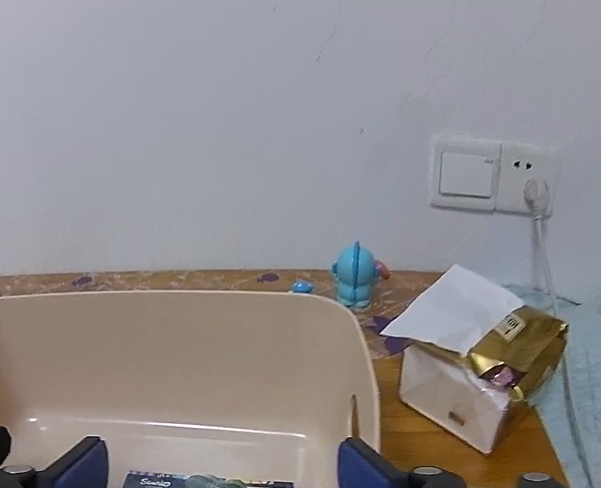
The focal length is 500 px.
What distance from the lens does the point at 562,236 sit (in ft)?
2.031

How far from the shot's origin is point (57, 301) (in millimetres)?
331

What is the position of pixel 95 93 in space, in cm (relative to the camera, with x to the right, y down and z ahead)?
(-24.2, -19.3, 55.8)

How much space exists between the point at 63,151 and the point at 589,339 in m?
0.673

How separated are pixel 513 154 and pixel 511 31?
0.506 feet

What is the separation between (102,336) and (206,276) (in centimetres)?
28.9

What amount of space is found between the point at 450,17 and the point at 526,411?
429 mm

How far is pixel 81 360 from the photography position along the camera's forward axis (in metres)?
0.348

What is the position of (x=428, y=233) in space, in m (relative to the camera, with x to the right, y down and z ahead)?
(0.163, -0.017, 0.623)

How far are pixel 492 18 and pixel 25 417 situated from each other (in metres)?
0.644

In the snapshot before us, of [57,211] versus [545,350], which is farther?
[57,211]

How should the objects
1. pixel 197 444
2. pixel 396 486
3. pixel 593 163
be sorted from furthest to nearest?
pixel 593 163, pixel 197 444, pixel 396 486

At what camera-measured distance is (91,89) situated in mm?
556

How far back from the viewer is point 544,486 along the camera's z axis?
8.0 centimetres

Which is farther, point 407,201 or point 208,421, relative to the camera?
point 407,201

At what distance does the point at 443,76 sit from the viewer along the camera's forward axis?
1.812 ft

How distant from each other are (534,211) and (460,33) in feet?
0.757

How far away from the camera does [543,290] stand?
64.3 centimetres

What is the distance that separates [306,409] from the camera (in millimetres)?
349

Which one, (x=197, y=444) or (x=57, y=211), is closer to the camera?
(x=197, y=444)

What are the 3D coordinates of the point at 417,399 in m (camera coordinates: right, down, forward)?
(0.097, 0.122, 0.383)

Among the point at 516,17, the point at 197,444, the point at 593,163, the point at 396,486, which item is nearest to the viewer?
the point at 396,486

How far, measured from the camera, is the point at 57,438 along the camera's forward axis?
34.4 cm
